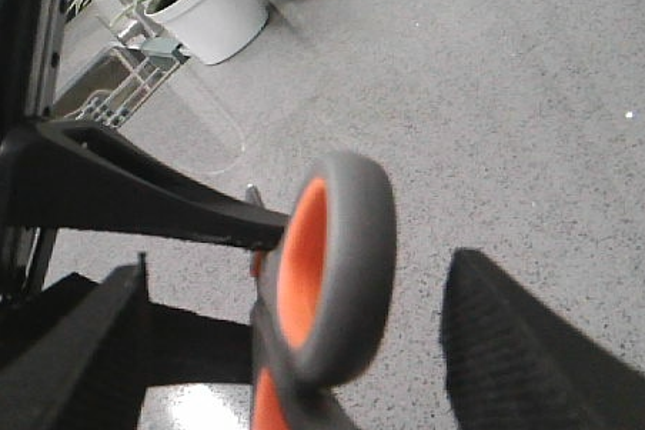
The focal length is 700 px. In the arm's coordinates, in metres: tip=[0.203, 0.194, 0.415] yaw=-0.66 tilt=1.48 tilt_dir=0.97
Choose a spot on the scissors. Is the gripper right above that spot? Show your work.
Scissors: at (318, 312)
Spot straight below the gripper: (312, 319)
Offset right in the image: about 0.004 m
Offset up in the image: about -0.006 m
Image right, in the arm's axes = (cos(yaw), sin(yaw)) = (cos(-0.66), sin(-0.66)) = (0.790, -0.613)
Image up, in the arm's axes = (-sin(yaw), cos(yaw)) = (0.613, 0.790)
Move = offset right * image right + offset up * image up = 0.004 * (0.790, -0.613) + (-0.006) * (0.613, 0.790) = (-0.001, -0.007) m
Goal = tip + move = (0.203, 0.194) + (-0.001, -0.007) = (0.202, 0.187) m
Distance to move = sqrt((-0.001)^2 + (-0.007)^2) = 0.007 m
Lined up (within 0.02 m)? 0.007 < 0.02, so yes
